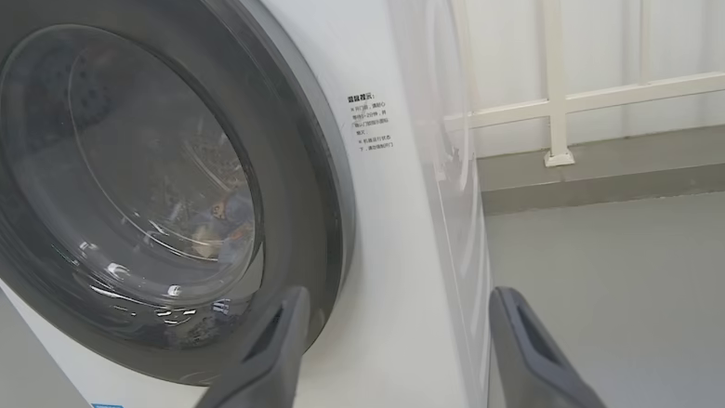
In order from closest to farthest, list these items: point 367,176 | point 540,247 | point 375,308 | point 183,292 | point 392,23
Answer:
point 392,23 < point 367,176 < point 375,308 < point 183,292 < point 540,247

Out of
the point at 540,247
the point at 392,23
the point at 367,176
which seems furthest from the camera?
the point at 540,247

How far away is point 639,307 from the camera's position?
2.314 feet

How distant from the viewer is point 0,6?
0.363m

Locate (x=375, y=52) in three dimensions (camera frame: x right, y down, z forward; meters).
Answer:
(0.009, -0.107, 0.326)

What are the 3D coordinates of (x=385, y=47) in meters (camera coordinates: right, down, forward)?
(0.016, -0.110, 0.324)

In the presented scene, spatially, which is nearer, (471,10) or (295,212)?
(295,212)

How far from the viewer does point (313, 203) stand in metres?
0.347

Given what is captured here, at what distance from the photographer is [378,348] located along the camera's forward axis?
44.8 centimetres

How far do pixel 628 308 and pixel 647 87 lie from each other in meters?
0.532

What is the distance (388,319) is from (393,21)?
0.855 feet

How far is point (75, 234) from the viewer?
51.6 centimetres

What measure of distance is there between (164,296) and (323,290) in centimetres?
22.7

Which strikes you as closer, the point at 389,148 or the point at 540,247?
the point at 389,148

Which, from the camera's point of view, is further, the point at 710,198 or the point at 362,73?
the point at 710,198

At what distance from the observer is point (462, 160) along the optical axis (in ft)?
1.816

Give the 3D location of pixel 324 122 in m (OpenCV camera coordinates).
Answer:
(-0.027, -0.060, 0.338)

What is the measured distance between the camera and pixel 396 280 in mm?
407

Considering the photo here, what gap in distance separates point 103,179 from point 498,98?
0.826 meters

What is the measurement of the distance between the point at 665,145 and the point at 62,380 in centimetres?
143.9

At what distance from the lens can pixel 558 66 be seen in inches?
37.82

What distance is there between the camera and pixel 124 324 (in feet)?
1.637

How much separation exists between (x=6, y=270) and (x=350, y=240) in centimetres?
40.4
